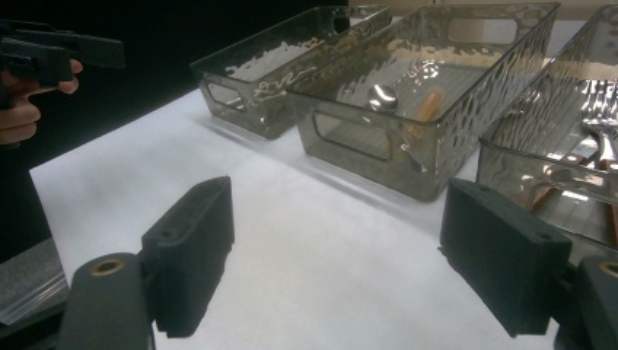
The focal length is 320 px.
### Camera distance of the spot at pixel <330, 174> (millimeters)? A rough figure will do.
Around 311 mm

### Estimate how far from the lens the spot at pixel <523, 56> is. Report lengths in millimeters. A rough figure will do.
Around 294 mm

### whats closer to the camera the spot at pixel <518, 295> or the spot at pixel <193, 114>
The spot at pixel <518, 295>

